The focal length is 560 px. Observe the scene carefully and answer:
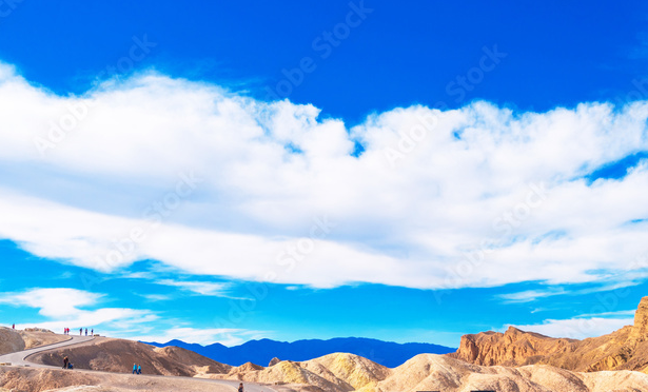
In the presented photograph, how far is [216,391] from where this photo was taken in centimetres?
5864

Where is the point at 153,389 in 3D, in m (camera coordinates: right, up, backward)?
(-17.76, -20.49, -59.11)

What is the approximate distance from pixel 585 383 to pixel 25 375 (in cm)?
6987

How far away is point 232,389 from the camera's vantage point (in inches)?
2360

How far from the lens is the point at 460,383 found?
2798 inches

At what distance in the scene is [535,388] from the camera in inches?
2636

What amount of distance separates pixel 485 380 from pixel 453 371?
7555mm

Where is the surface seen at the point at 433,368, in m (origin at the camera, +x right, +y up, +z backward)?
(15.35, -24.19, -75.47)

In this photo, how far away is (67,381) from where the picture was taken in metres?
64.3

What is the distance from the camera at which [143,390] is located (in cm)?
5774

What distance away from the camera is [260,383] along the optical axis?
2860 inches

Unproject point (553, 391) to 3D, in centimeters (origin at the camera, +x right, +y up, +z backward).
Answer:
(2907, -2482, -6690)

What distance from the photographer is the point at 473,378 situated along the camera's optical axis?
68.9 metres

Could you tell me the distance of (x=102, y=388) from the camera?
54426mm
